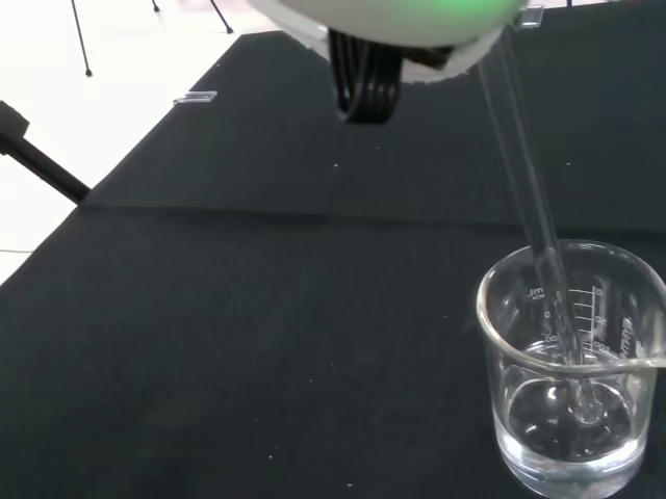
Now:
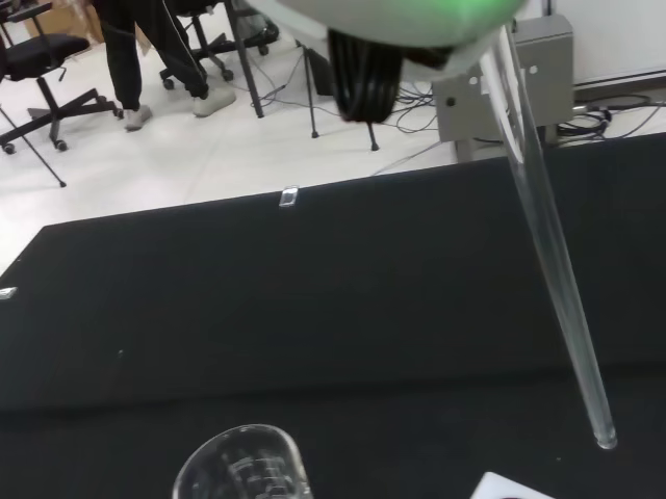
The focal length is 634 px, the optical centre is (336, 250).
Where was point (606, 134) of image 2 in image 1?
out of view
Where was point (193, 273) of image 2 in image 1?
[415, 92]
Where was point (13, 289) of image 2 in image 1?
[213, 93]
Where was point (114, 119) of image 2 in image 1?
out of view
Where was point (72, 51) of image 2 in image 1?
out of view
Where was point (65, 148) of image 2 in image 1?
out of view
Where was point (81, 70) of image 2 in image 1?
out of view
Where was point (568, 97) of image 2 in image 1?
out of view
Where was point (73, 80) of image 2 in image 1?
out of view
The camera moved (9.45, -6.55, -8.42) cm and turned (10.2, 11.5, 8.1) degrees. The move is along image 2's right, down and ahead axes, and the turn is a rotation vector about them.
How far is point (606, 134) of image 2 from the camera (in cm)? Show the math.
In image 1: out of view, so can't triangulate
Depth ≈ 221.3 cm
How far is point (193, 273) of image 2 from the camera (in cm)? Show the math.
In image 1: (415, 92)
Lens distortion: small
With the camera's turn undone = (415, 92) rotated by (-10.2, -11.5, -8.1) degrees = (272, 208)
Shift in x = 272 - 193 = 79 px
Pixels from centre = 272 - 336 = -64 px
Depth = (focal length × move right - pixels from centre × move ahead) / shift = (634 × 9.45 - (-64) × (-8.42)) / 79 = (5991.3 - 538.88) / 79 = 5452.42 / 79 = 69.0 cm
